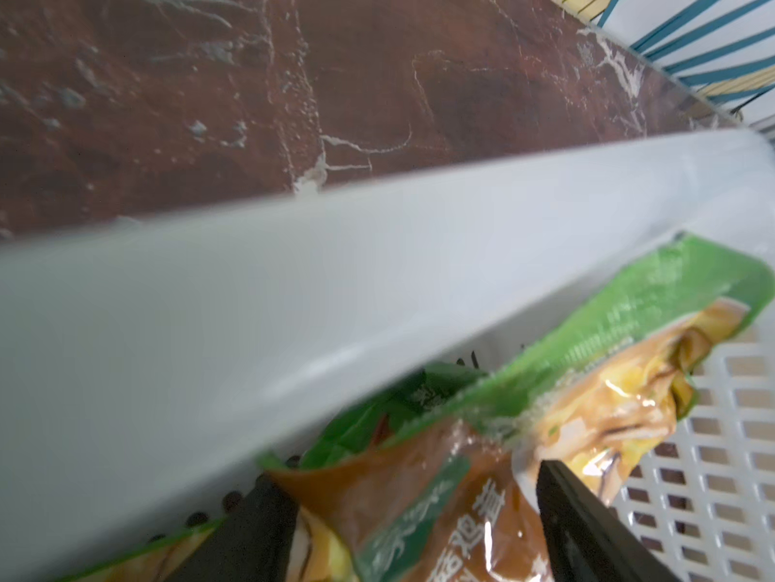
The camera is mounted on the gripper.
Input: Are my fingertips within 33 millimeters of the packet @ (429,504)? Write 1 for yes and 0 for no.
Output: 1
